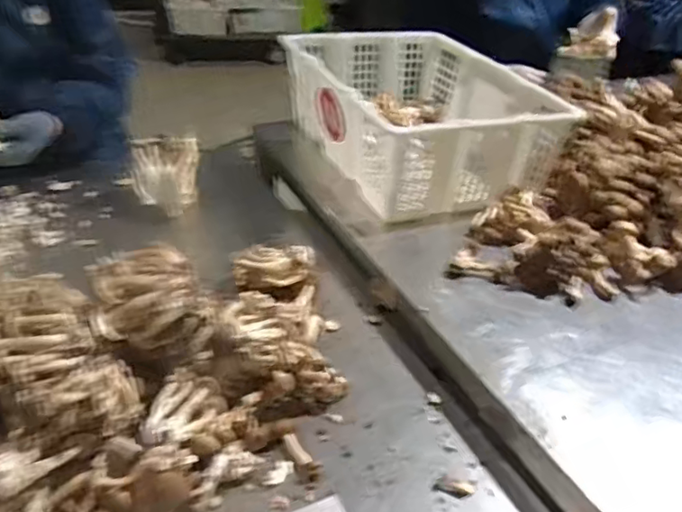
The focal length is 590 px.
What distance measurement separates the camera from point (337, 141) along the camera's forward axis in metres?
0.99

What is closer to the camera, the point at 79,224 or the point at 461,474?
the point at 461,474

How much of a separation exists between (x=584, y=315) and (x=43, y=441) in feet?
2.01

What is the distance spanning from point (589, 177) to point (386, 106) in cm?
42.6

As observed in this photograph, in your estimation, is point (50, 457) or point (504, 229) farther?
point (504, 229)

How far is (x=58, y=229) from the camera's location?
0.91 m

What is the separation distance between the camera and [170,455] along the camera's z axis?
0.55 m

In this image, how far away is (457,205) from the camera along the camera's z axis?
921 mm

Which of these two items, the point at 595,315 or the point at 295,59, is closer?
the point at 595,315

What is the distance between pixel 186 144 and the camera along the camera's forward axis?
94.3 centimetres

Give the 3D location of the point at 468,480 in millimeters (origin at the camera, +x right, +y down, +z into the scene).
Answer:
(130, 228, 598)

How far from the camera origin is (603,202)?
33.97 inches

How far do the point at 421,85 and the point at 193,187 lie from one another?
53.2 centimetres

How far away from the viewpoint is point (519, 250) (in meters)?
0.80

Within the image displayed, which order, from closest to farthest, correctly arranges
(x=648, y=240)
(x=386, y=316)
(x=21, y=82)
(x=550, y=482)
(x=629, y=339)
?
(x=550, y=482), (x=629, y=339), (x=386, y=316), (x=648, y=240), (x=21, y=82)

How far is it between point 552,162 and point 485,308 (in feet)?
1.11

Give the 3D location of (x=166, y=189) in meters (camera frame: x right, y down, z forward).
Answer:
(-0.270, -0.103, 0.946)

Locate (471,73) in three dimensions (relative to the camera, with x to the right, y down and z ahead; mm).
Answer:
(247, -344, 1108)

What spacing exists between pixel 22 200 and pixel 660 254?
966 mm

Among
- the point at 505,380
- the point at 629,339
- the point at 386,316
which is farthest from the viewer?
the point at 386,316

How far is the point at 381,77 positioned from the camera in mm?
1202

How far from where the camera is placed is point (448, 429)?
65.3cm

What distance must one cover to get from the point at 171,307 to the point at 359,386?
25.4 centimetres
